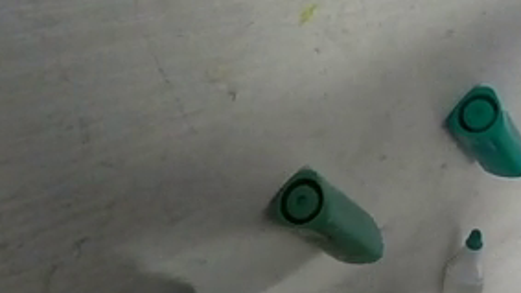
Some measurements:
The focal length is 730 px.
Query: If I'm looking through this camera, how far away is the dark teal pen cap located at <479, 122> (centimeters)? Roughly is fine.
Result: 16 centimetres
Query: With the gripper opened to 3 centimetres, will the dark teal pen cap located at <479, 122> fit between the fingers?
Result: Yes
